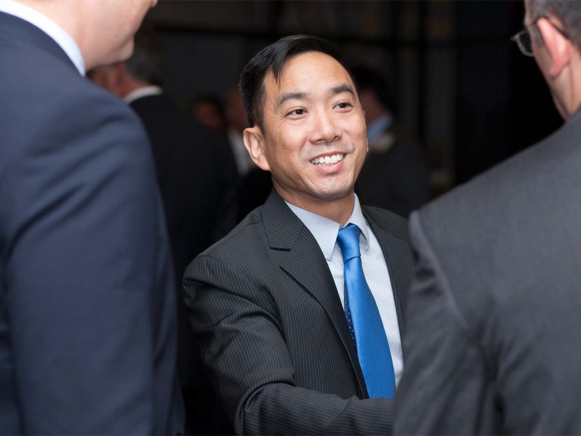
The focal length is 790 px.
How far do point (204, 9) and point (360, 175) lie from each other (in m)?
4.10

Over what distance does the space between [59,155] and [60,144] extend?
0.02 metres

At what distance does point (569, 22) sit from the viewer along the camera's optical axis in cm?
115

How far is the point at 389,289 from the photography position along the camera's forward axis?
1.93 metres

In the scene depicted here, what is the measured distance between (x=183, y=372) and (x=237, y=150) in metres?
3.87

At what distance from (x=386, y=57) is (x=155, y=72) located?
533 centimetres

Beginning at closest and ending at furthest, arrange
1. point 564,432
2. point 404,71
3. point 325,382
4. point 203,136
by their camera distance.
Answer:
point 564,432 < point 325,382 < point 203,136 < point 404,71

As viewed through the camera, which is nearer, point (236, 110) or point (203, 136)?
point (203, 136)

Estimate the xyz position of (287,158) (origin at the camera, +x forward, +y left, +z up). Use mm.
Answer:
(1937, 7, 146)

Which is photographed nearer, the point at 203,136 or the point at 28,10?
the point at 28,10

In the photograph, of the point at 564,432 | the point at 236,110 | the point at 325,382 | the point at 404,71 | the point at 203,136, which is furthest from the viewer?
the point at 404,71

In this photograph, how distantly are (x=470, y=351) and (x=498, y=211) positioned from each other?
204 millimetres

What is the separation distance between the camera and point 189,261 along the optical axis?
3.36 meters

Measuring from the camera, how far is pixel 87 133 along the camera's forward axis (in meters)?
1.15

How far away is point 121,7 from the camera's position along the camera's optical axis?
1.32 meters

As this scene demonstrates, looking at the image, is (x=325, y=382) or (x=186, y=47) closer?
(x=325, y=382)

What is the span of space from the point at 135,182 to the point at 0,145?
196mm

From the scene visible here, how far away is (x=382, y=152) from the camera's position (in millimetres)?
4046

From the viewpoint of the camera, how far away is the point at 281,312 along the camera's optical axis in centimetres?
175

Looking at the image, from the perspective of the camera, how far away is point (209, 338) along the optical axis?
5.90ft

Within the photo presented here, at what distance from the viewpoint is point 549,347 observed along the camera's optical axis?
1108mm

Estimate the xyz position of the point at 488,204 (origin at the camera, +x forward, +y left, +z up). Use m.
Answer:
(1.15, -0.29, 0.02)

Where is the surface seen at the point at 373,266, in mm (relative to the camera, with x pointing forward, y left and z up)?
(1956, -204, -120)
